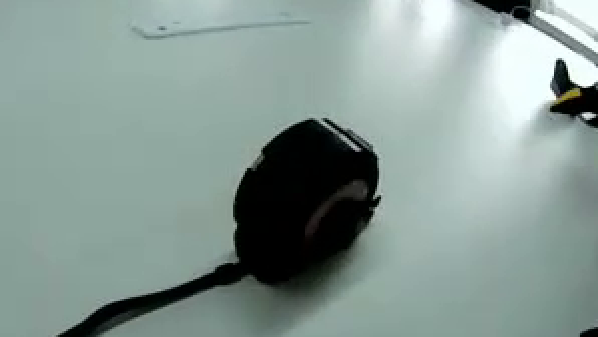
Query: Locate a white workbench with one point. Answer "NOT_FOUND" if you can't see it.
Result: [33, 163]
